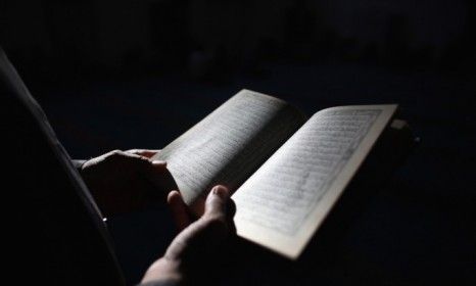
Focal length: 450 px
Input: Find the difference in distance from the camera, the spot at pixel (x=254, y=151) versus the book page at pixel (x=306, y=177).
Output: 9.9 cm
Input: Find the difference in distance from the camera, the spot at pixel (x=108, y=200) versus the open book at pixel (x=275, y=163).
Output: 8.2 cm
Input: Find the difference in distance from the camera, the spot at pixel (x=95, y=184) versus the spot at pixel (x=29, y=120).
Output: 21.2 cm
